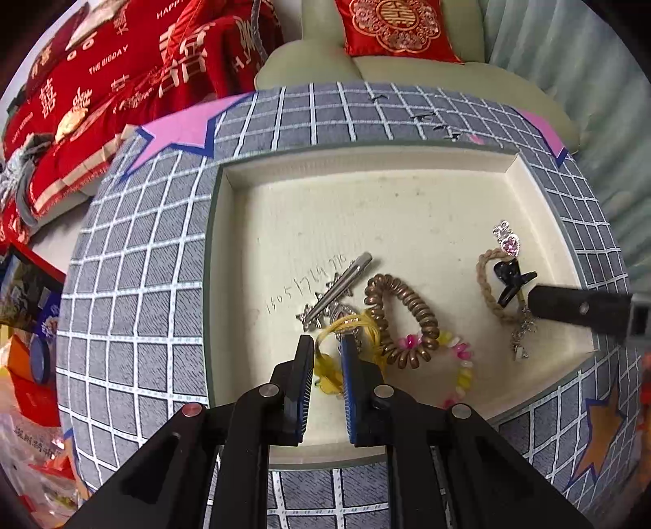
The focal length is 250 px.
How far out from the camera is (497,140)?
23.4cm

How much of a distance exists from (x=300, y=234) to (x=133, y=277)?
0.158 meters

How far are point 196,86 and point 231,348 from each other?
2.448 ft

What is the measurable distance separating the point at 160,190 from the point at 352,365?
254mm

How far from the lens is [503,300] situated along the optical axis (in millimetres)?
153

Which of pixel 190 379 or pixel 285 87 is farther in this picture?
pixel 285 87

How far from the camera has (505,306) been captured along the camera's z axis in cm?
15.4

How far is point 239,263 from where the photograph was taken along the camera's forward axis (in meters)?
0.174

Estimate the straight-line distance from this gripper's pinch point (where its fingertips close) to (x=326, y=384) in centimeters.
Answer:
2.8

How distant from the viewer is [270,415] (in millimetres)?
72

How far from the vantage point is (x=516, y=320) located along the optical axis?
152mm

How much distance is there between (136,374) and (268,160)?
0.203 meters

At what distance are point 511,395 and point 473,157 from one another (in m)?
0.209

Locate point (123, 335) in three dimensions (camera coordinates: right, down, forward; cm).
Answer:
(-17.6, 4.9, 15.8)

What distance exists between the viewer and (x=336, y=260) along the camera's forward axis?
0.173m

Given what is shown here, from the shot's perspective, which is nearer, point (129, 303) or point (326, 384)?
point (326, 384)

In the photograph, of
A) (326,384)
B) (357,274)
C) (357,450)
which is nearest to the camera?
(357,450)

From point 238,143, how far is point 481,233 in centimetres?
25.3

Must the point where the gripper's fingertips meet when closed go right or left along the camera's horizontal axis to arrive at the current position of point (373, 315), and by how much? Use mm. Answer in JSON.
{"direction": "right", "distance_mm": 27}

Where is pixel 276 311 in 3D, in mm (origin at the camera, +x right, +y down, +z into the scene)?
(-34, 22, 161)

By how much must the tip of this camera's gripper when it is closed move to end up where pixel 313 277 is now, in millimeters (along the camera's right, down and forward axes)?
(-10, -35, 39)

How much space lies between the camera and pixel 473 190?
0.648 ft

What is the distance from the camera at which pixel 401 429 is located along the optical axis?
0.062m

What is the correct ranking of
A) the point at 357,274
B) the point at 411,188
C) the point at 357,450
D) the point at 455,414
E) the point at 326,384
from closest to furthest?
the point at 455,414 → the point at 357,450 → the point at 326,384 → the point at 357,274 → the point at 411,188

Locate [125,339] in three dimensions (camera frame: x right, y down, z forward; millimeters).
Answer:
(-171, 52, 157)

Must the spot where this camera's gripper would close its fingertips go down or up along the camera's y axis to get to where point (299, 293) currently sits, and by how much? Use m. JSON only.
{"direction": "up", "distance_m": 0.025}

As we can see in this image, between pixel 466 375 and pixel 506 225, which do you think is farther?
pixel 506 225
